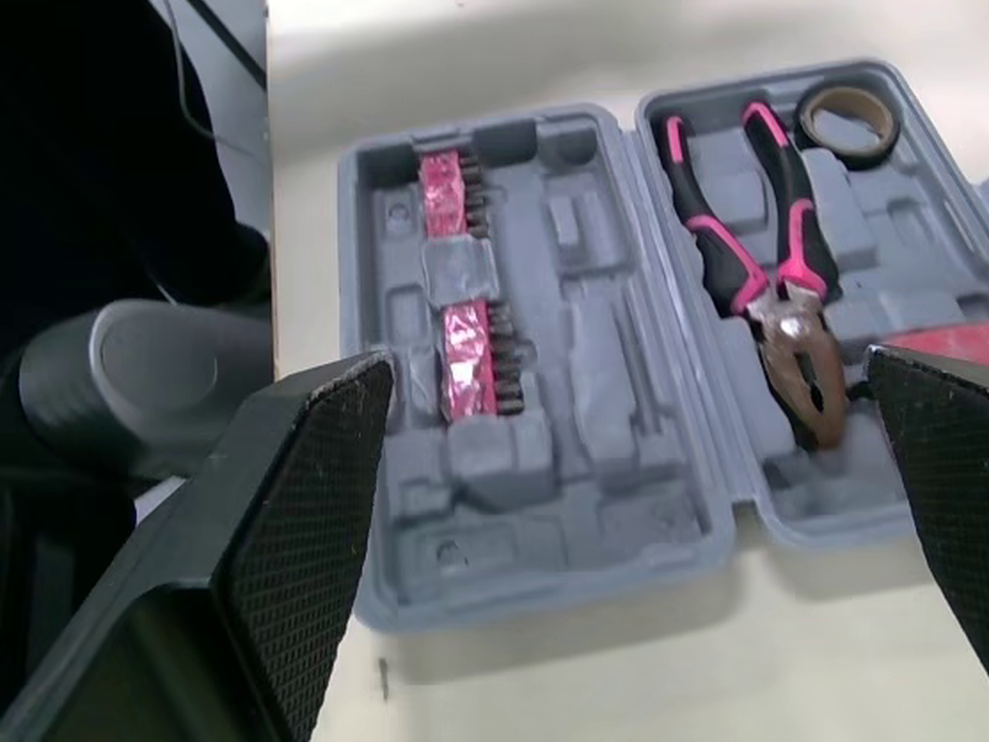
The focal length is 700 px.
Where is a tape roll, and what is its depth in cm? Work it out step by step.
Position in the image: (842, 98)
Endpoints: (803, 99), (894, 146)
Apparent size = √((894 - 803)² + (146 - 99)²) = 102 px
Real size ≈ 4.4 cm
Depth = focal length · real size / apparent size = 700 · 4.4 / 102 = 30.2 cm
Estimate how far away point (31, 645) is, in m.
0.246
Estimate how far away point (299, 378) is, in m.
0.082
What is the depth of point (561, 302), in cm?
26.5
